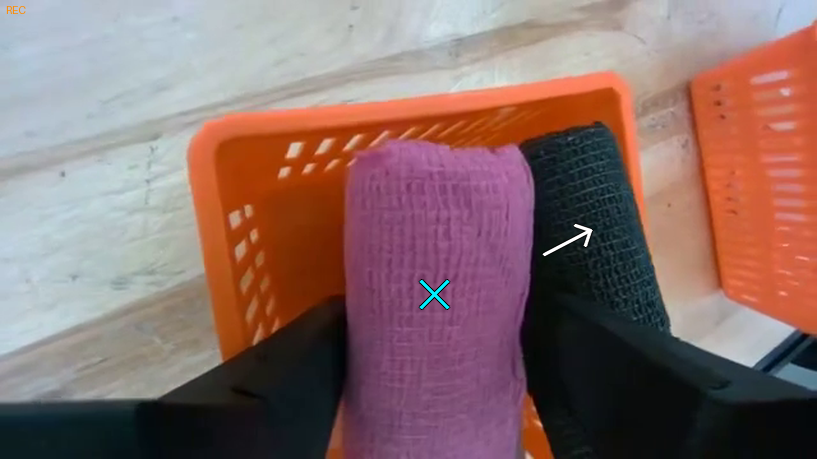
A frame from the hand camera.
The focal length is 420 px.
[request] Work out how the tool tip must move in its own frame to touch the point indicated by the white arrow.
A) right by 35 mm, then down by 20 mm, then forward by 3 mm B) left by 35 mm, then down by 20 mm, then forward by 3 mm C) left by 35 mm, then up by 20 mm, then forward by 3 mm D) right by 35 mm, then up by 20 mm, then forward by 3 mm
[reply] D
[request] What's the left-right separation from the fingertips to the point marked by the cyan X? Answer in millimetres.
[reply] left by 5 mm
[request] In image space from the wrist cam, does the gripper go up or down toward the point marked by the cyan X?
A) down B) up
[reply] B
